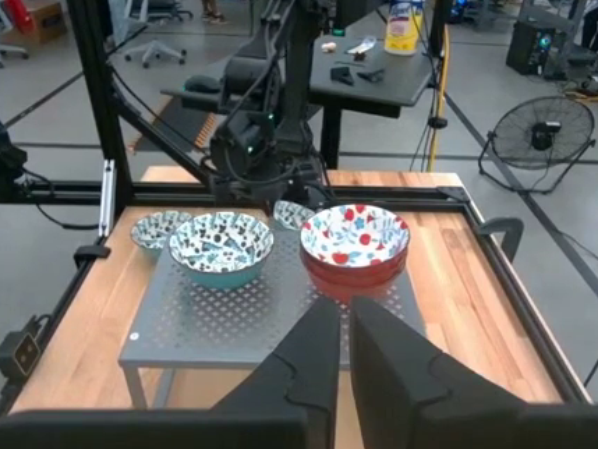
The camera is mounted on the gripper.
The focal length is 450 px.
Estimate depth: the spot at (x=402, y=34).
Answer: 1.46 metres
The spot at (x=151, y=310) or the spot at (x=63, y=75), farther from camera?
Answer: The spot at (x=63, y=75)
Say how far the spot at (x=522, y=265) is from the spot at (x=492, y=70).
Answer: 3.46 metres
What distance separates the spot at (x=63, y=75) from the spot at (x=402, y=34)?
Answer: 3.80 metres
